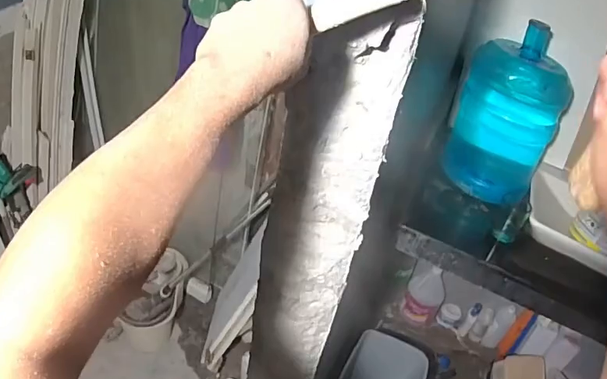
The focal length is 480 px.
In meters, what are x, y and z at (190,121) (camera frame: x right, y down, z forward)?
(-0.075, -0.047, 0.314)

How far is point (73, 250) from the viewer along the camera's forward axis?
23.1cm

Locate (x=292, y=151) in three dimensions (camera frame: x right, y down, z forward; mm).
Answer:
(-14, -50, 635)

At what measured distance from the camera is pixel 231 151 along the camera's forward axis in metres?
1.870

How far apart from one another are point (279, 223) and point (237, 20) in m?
0.372

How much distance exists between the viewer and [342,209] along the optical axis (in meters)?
0.648

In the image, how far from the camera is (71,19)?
63.94 inches

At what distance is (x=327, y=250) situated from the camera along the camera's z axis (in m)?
0.686

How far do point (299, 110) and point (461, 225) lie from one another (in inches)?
30.75

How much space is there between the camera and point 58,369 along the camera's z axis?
0.215 meters

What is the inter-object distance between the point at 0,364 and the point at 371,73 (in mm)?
470

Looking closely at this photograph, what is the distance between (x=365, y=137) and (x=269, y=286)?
0.323 metres

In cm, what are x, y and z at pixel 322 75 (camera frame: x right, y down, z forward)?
(2.2, -13.6, 55.8)

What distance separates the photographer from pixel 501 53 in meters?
1.087

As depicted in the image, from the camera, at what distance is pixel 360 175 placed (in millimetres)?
609

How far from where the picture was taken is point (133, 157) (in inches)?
11.03
